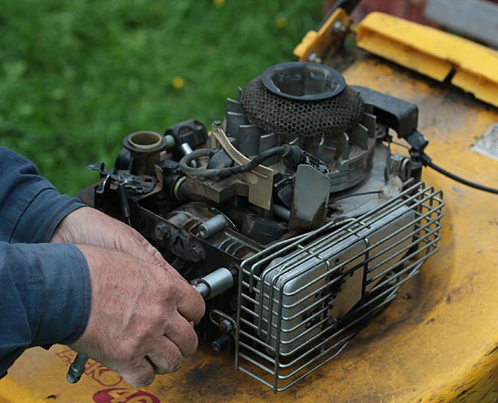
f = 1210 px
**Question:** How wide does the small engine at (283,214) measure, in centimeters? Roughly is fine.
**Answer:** 35 cm

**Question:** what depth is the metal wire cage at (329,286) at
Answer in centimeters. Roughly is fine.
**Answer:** 115 cm

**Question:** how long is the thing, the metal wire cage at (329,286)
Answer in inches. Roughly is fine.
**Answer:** 10 in

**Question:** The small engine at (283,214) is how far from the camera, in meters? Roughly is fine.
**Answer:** 1.19 m

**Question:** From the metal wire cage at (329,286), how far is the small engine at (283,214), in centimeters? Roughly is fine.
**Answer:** 9 cm

